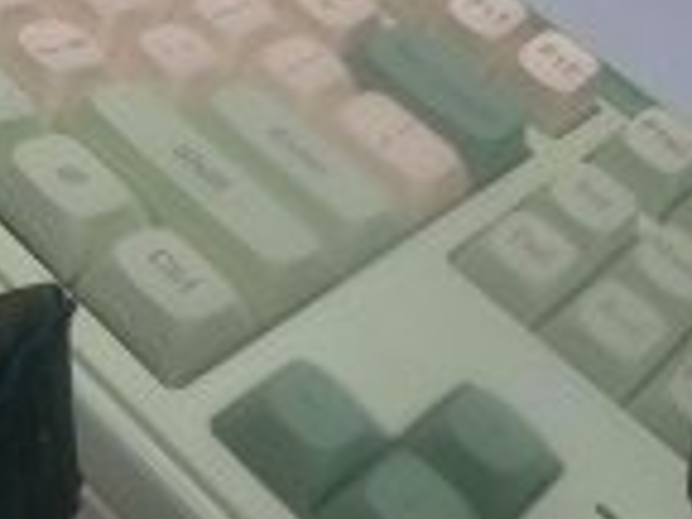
How far into the scene is the spot at pixel <209, 69>, counting from the camera? Reply in plain English.
=> The spot at pixel <209, 69> sits about 18.9 centimeters away.
What's the range from the camera to the keyboard near <252, 185>? Reply in plain English.
=> The keyboard near <252, 185> sits about 17.1 centimeters away.
Estimate how far from the lens the spot at pixel <266, 430> is. Reply in plain English.
=> 14.2 centimeters, roughly.
